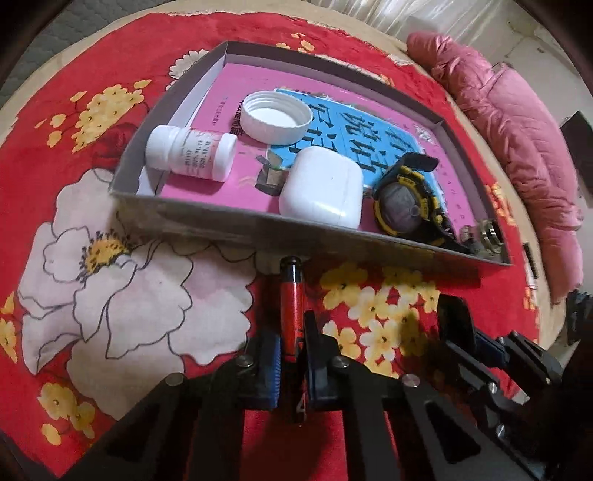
- What depth would a depth sensor at the camera report for the spot at (x=333, y=423)?
- approx. 3.7 inches
- Depth-wise, the grey tray at (x=208, y=226) or the spot at (x=234, y=155): which comes first? It may not be in the frame, in which case answer 'skip'.
- the grey tray at (x=208, y=226)
